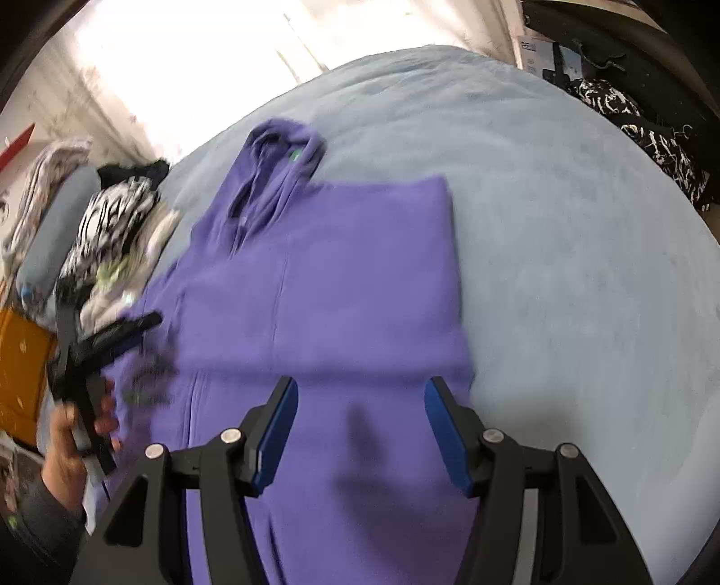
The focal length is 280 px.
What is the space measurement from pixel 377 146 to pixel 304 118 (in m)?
0.32

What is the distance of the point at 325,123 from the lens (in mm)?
452

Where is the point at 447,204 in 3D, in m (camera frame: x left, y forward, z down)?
(-0.078, 0.232, -0.097)

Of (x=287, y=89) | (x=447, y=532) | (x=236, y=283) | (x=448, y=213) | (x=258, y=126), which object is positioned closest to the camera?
(x=447, y=532)

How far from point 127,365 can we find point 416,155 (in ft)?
1.69

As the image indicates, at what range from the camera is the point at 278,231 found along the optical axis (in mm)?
306

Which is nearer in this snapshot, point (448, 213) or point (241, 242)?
point (448, 213)

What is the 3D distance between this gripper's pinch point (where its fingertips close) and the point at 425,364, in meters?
0.05

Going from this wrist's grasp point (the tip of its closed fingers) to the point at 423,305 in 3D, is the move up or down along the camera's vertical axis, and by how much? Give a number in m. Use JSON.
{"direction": "up", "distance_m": 0.040}

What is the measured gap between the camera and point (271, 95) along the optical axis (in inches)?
35.09

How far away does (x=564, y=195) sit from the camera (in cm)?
19.5

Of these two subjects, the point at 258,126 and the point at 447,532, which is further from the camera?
the point at 258,126

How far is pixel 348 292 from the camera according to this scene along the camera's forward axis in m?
0.22

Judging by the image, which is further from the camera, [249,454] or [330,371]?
[330,371]

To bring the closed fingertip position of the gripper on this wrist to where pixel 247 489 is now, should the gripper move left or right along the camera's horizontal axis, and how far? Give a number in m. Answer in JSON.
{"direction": "left", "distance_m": 0.033}

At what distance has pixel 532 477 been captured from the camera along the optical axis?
0.199 feet

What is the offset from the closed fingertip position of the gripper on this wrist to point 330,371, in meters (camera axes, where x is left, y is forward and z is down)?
(0.023, 0.062, 0.007)

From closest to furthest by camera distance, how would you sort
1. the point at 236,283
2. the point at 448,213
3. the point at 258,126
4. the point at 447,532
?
1. the point at 447,532
2. the point at 448,213
3. the point at 236,283
4. the point at 258,126

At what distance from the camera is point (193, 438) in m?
0.20

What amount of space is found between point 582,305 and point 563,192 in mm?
128

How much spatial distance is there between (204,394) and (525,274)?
298 mm

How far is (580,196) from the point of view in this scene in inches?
7.36

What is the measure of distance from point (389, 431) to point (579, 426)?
0.389 ft

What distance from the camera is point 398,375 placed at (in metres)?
0.17

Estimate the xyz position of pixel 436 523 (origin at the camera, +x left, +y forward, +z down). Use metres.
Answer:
(-0.041, 0.113, 0.116)

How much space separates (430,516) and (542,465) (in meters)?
0.09

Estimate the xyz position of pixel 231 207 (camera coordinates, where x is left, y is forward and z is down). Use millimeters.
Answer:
(194, 358, -152)
